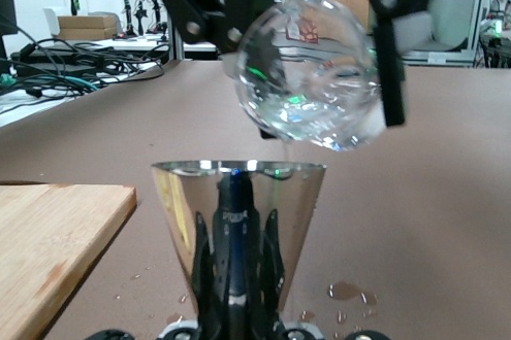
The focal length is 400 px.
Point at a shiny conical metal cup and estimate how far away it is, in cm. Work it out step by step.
Location: (276, 192)
Opposite edges: (163, 205), (303, 238)
Apparent span = √((303 − 163)² + (238 − 205)²) = 144 px
Real span ≈ 3.8 cm
Depth = focal length × real span / apparent span = 400 × 3.8 / 144 = 10.6 cm
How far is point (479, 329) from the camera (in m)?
0.222
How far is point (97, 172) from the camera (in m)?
0.424
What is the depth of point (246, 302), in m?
0.098
